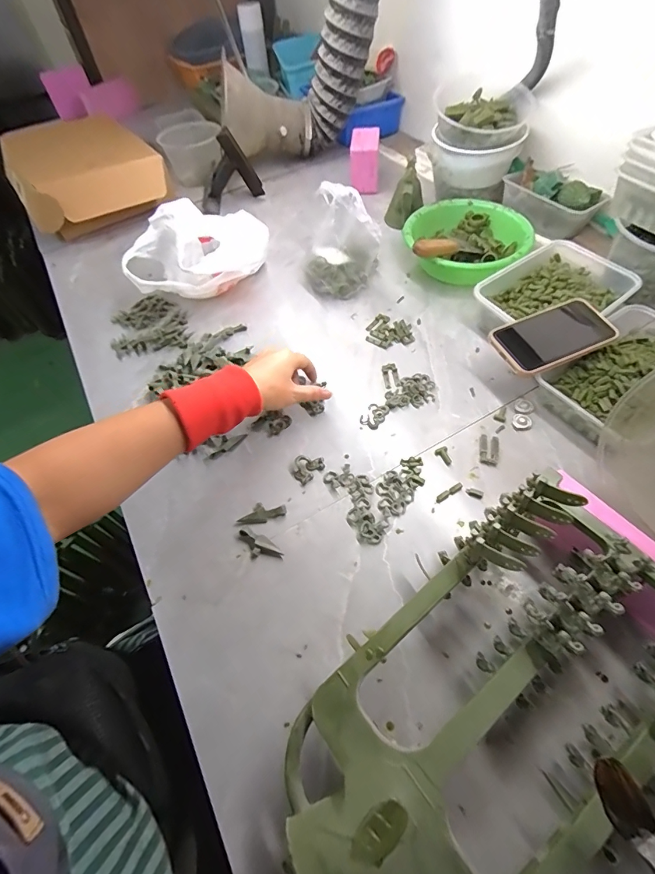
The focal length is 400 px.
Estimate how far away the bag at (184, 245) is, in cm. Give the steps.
Endpoints: (124, 254), (267, 253)
Real size ~ 23.3 cm
Size in pixels = sqrt((267 - 124)**2 + (254 - 253)**2) = 143 px
Depth = focal length * real size / size in pixels = 400 * 23.3 / 143 = 65.2 cm
